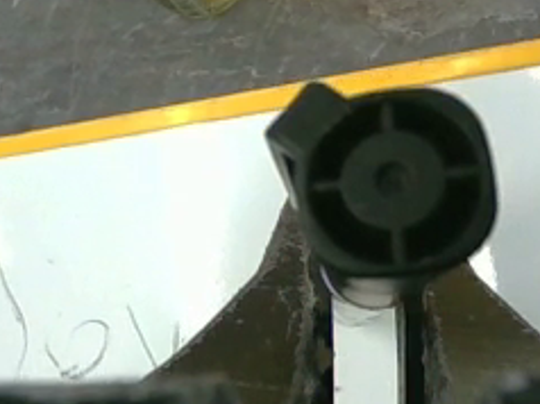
Is the black marker more than 4 centimeters in width? (Y/N) Answer: N
Can you tell how far the black marker is from the camera? [cm] Answer: 7 centimeters
